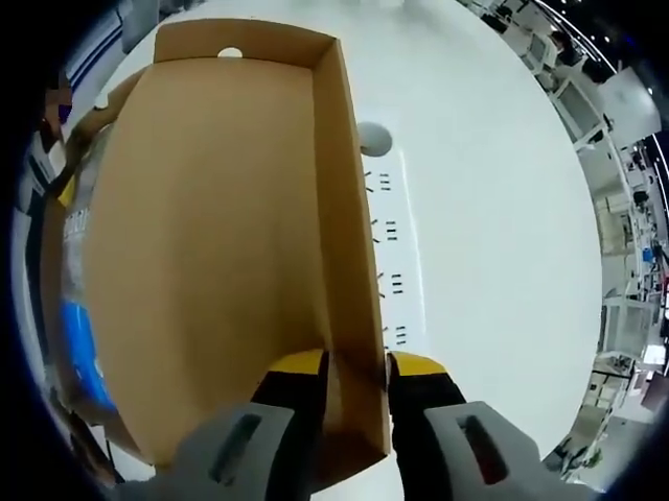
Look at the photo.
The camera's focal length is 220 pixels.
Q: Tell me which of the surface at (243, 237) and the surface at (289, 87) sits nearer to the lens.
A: surface at (243, 237)
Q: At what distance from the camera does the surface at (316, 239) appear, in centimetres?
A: 13
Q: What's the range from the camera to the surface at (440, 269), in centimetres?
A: 18
